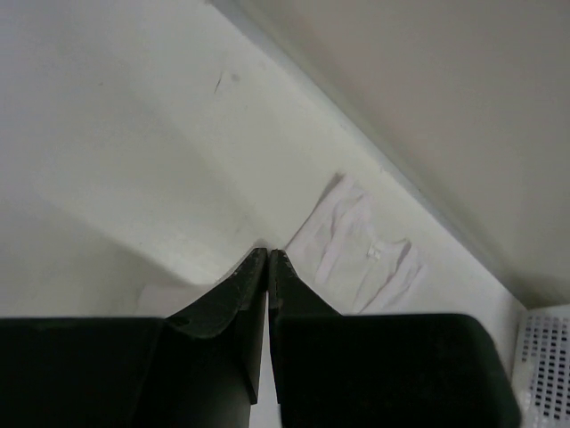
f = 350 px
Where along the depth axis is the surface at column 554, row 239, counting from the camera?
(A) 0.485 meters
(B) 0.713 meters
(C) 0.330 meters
A
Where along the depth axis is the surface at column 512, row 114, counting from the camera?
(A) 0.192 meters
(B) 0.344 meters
B
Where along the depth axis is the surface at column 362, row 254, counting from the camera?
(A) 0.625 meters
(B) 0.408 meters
B
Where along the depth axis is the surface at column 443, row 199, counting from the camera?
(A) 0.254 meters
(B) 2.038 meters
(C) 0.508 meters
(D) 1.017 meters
C
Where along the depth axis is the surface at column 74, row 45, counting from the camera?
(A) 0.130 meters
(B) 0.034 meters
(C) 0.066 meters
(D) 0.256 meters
D
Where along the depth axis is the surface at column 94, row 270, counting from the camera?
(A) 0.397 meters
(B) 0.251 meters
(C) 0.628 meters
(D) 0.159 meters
B
